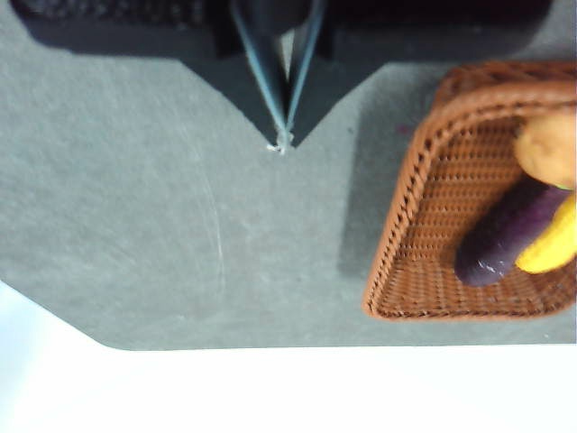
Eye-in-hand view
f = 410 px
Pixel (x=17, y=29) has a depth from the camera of 23.3 cm.
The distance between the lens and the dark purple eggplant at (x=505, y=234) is 31.6 cm.
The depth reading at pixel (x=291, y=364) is 70.2 cm.
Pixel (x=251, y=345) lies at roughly 73.0 cm from the camera.
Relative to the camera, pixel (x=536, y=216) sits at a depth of 29.5 cm.
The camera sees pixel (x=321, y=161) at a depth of 31.9 cm.
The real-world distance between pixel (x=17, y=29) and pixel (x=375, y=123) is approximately 22.8 cm.
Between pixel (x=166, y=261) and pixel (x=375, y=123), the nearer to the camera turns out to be pixel (x=375, y=123).
